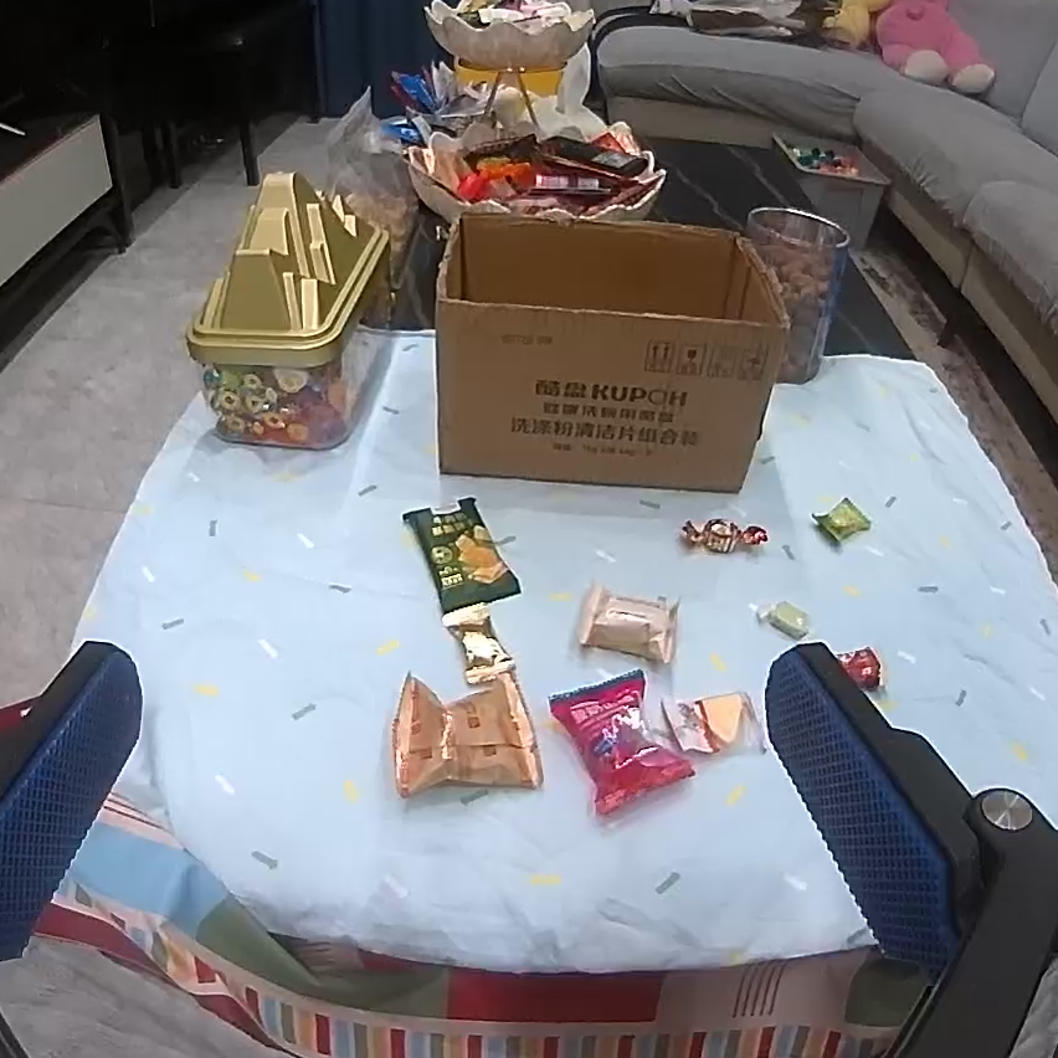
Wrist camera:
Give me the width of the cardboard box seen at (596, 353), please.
22.8cm.

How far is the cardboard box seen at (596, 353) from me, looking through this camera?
48.6cm.

